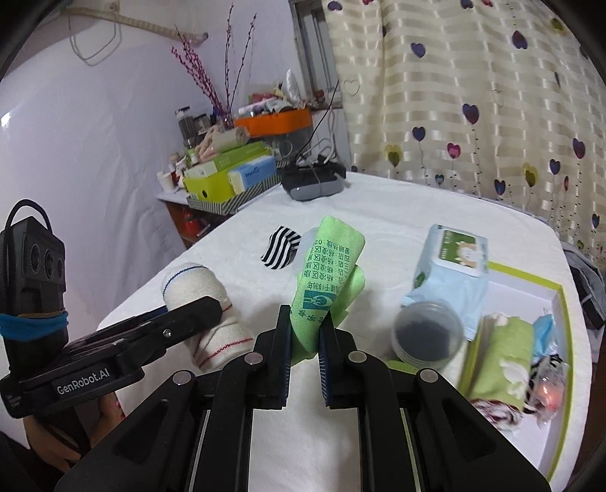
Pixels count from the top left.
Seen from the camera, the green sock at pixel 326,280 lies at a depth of 11 centimetres.
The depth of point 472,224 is 36 centimetres.
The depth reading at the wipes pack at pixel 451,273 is 21 centimetres.
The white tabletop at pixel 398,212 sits 43 centimetres from the camera.
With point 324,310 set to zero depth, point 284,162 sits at 69 centimetres.
